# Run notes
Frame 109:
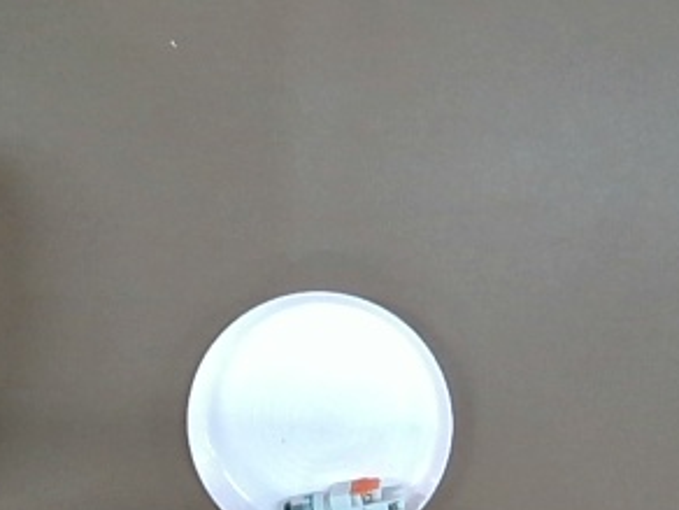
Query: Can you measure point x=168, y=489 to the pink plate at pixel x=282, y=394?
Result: about 11.0 cm
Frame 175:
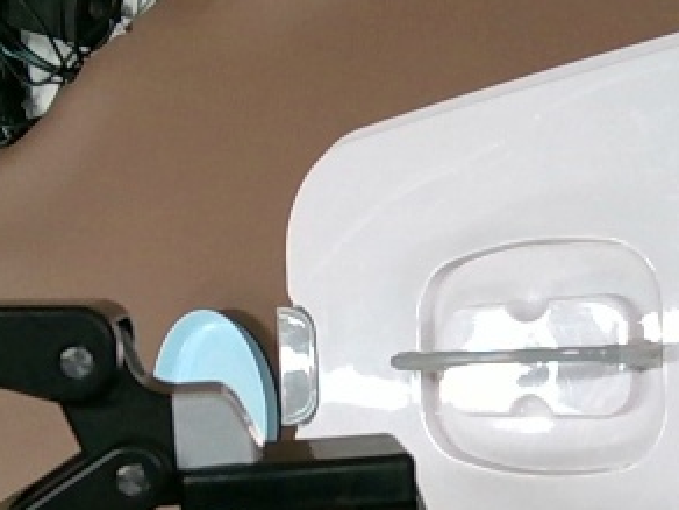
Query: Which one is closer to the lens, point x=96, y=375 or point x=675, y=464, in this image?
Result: point x=96, y=375
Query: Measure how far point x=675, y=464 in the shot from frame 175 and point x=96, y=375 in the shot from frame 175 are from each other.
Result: about 26.4 cm
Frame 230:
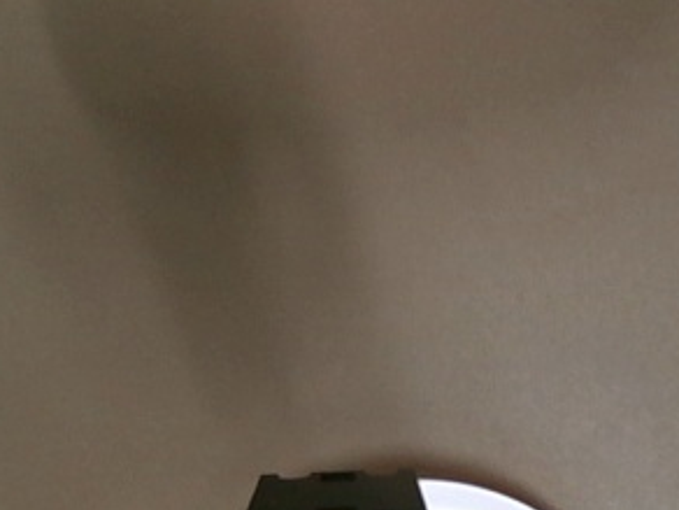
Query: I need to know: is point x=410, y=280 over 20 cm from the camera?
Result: yes
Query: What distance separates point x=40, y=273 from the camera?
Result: about 37.4 cm
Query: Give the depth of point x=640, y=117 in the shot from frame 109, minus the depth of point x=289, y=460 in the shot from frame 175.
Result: 48.9 cm
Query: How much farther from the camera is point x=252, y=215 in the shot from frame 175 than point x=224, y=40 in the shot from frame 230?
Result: 40.4 cm
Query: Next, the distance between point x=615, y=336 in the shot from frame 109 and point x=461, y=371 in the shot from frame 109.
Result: about 11.0 cm
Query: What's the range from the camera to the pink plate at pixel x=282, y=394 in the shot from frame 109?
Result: about 63.3 cm
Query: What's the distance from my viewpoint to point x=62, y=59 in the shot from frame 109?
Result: about 65.7 cm
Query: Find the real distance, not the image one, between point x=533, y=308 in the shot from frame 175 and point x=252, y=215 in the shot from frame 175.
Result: about 42.7 cm
